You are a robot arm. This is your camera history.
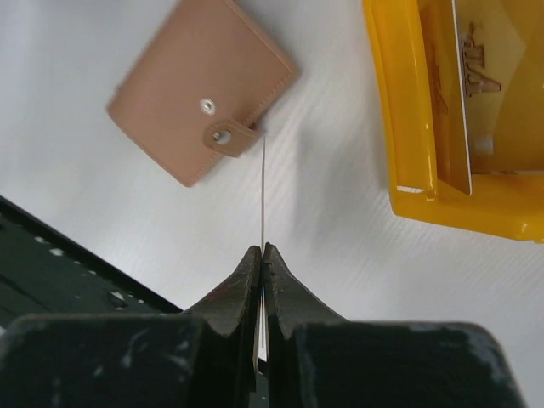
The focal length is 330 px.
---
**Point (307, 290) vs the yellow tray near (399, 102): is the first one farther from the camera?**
no

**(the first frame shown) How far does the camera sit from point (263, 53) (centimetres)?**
18.7

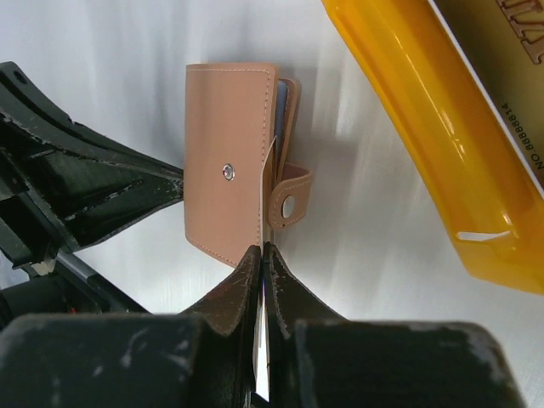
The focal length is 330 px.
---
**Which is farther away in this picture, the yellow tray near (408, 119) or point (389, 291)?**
point (389, 291)

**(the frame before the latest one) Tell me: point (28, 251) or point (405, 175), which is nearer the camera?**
point (405, 175)

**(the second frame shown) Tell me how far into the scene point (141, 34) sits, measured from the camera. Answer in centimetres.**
23.3

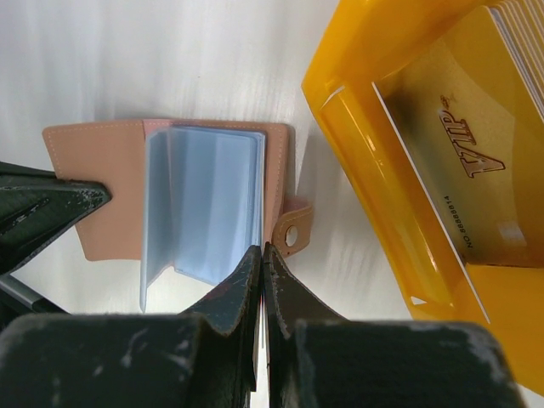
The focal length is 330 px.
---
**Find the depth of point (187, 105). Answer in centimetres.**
20.7

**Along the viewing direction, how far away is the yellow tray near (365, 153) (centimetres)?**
12.5

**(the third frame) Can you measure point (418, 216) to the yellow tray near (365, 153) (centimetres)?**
3.0

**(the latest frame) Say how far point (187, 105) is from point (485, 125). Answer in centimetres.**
16.1

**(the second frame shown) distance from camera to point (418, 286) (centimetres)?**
15.3

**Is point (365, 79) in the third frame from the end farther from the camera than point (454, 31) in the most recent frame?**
yes

